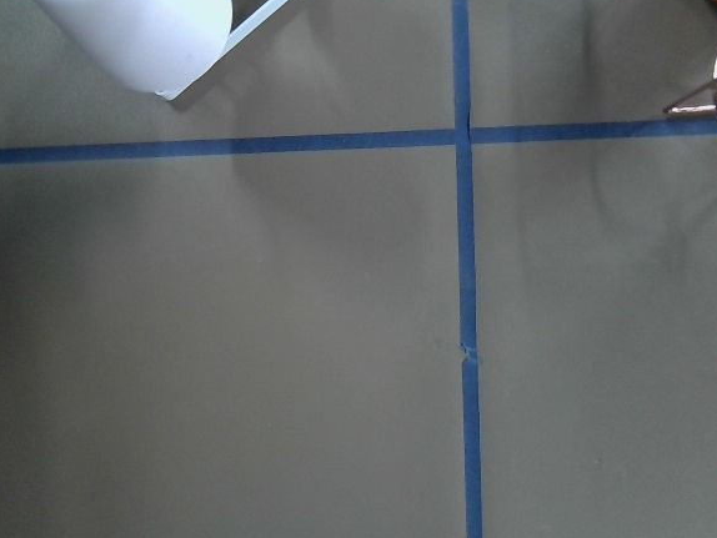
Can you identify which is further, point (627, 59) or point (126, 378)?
point (126, 378)

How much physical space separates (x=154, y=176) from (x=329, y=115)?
117 millimetres

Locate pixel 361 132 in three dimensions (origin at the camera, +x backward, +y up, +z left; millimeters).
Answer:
(-358, 84, -2)

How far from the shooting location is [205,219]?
36.5 cm

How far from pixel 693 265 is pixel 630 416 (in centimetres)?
9.9

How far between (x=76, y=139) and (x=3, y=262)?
9.4 cm

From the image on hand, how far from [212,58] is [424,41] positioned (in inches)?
5.53

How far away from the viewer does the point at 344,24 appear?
1.169 feet

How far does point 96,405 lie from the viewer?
0.373 metres

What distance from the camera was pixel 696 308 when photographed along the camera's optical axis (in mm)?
352

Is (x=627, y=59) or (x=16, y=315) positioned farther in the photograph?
(x=16, y=315)

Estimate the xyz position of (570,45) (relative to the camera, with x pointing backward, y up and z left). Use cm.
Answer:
(-35.0, 13.5, -12.8)

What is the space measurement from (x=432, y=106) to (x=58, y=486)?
1.120 feet

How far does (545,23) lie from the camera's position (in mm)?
350

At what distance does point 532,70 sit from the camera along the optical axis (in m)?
0.352

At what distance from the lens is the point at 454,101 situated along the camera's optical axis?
1.164 ft

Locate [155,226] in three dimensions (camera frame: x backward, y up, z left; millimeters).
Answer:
(-367, 27, 128)

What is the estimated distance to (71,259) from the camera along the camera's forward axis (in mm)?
371

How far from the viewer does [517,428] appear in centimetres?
36.0

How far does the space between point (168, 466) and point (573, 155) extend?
32.0 cm
